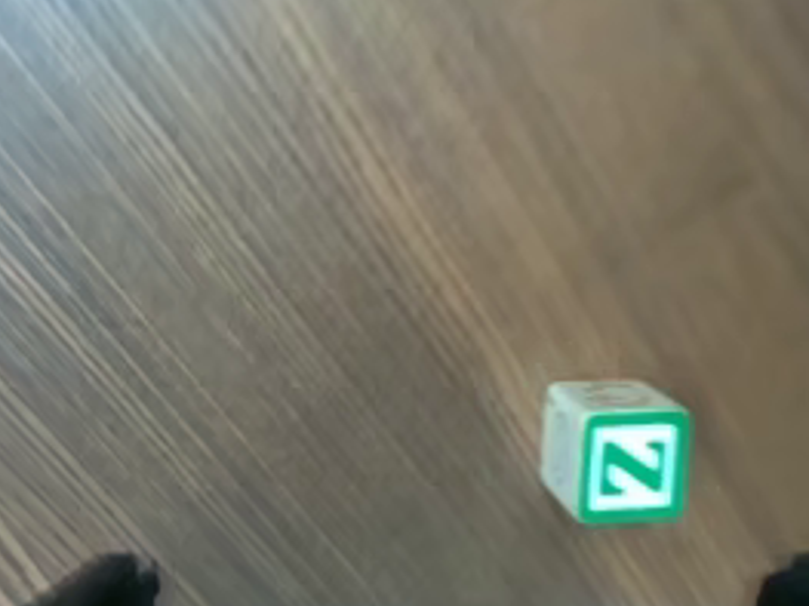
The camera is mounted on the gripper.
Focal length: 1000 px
which direction does the green-faced wooden cube at column 613, row 422 have to move sideways to be centered in the pic?

left

Is the green-faced wooden cube at column 613, row 422 too wide for the jaws at an opening of 3 centimeters? Yes or no?

yes

